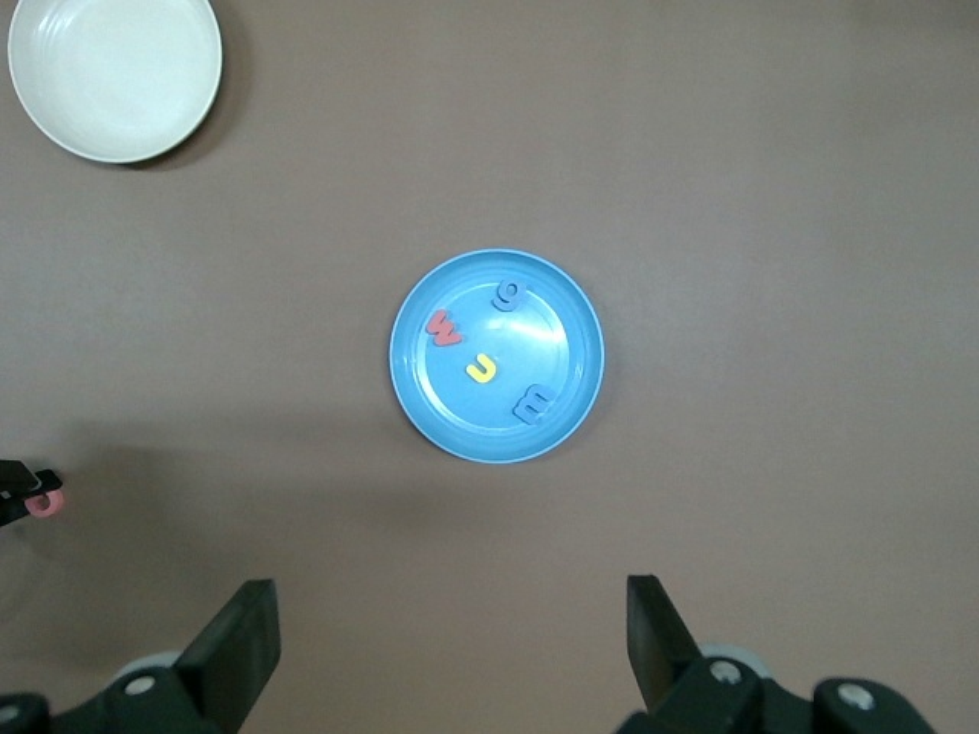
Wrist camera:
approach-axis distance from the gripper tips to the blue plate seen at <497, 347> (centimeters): 40
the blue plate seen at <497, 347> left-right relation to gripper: right
